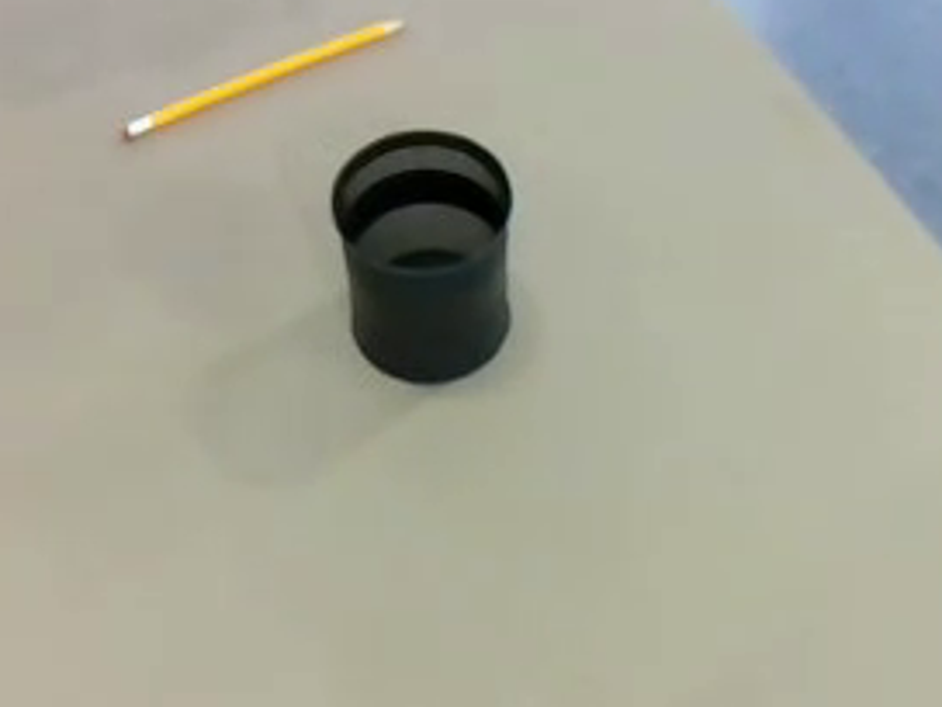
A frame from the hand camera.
At what distance from the camera does the pen holder appear? Use centimetres. Number only. -> 61.1
At what distance from the camera does the yellow-orange pen appear? Use centimetres. Number only. -> 73.3
How long is the pen holder please? Use centimetres. Number only. -> 12.2
